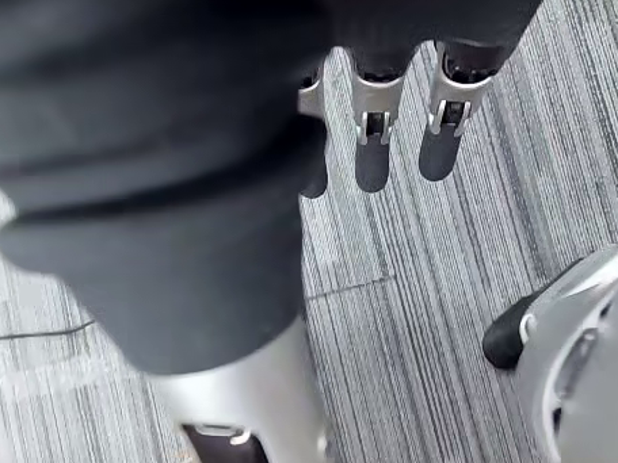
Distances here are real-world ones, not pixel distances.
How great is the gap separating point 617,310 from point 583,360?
0.111ft

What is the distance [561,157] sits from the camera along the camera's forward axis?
523 mm

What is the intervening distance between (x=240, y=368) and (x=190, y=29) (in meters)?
0.043

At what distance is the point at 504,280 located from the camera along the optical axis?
1.738 feet

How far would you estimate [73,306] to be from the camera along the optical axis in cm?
80.0

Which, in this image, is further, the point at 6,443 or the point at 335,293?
the point at 6,443

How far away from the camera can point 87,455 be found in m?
0.758

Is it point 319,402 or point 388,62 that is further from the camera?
point 388,62

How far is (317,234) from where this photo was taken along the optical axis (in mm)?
632

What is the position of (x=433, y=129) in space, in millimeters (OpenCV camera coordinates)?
(52, -42, 172)

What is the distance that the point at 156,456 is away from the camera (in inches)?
27.70

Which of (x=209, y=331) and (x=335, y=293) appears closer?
(x=209, y=331)

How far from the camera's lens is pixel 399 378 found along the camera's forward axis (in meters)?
0.566

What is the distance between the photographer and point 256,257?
0.057 meters

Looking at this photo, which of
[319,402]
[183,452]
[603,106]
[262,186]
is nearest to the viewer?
[262,186]

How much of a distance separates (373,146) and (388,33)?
11.8 centimetres

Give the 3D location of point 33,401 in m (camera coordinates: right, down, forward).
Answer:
(-0.551, 0.342, 0.818)

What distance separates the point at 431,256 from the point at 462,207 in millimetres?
79

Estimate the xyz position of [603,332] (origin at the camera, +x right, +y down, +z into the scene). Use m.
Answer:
(0.099, 0.034, 0.128)

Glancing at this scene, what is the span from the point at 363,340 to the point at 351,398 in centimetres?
9.1

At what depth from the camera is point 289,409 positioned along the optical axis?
0.208 feet

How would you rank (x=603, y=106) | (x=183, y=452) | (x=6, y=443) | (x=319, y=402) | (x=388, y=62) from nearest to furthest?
(x=319, y=402) < (x=388, y=62) < (x=603, y=106) < (x=183, y=452) < (x=6, y=443)

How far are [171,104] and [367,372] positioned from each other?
58.7cm
